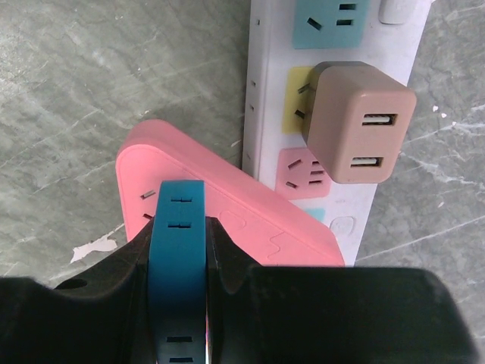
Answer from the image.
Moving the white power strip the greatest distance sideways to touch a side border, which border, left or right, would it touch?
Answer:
left
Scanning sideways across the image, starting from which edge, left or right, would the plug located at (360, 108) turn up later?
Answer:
left
